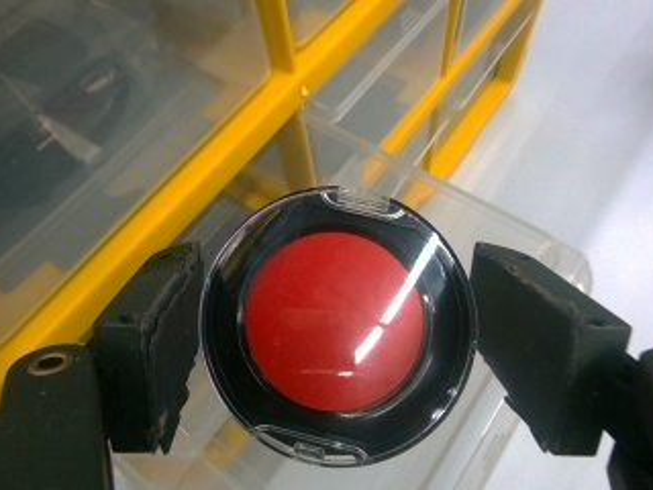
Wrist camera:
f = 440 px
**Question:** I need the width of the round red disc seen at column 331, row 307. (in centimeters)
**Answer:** ~3.3 cm

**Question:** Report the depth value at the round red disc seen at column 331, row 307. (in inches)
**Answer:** ~3.3 in

